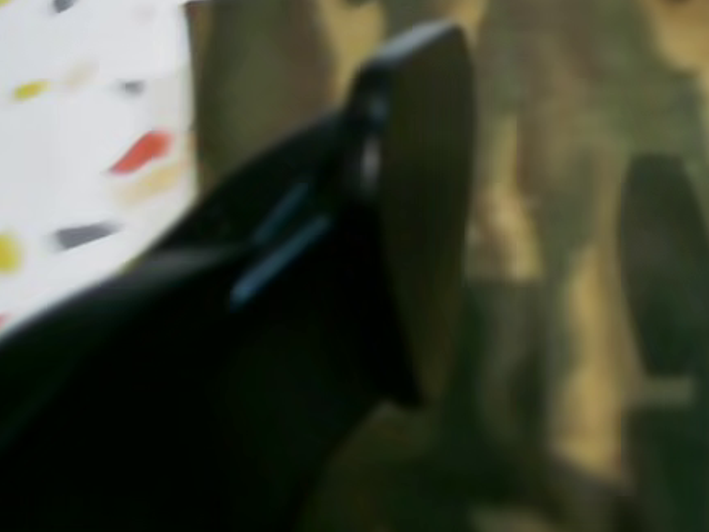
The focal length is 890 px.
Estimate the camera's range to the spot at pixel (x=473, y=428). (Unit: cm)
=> approximately 18.8 centimetres
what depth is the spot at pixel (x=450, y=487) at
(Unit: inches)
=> approximately 7.4 inches
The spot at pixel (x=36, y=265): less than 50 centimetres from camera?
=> yes
